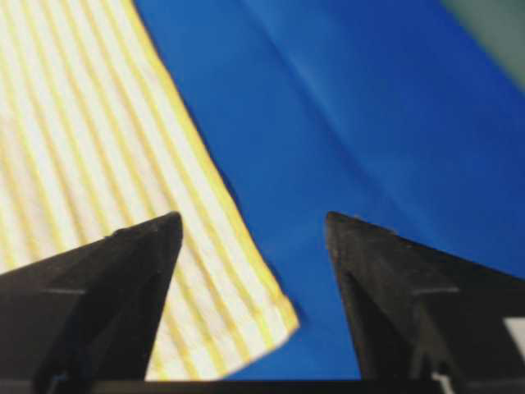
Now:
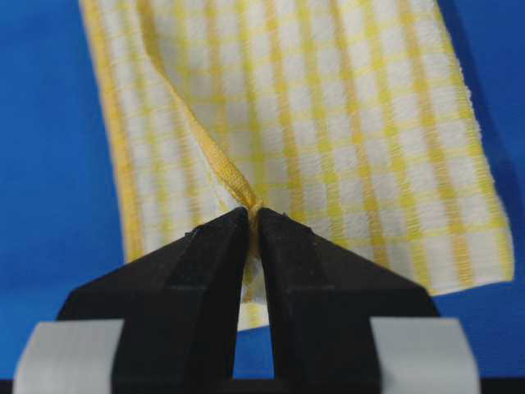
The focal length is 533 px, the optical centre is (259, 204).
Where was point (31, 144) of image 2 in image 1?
out of view
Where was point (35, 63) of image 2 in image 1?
out of view
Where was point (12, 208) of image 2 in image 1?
out of view
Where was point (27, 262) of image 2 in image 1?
out of view
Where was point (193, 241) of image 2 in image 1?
on the gripper
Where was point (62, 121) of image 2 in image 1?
out of view
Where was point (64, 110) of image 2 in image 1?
out of view
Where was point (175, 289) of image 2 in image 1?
on the gripper
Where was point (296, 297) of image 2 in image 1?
on the gripper
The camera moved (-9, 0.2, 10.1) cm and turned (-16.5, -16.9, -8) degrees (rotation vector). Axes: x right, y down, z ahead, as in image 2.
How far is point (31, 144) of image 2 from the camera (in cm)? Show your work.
Same point in image 1: out of view, so can't triangulate
Depth by eye: about 24.8 cm
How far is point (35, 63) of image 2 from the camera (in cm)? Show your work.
Same point in image 1: out of view, so can't triangulate
Depth by eye: about 25.9 cm
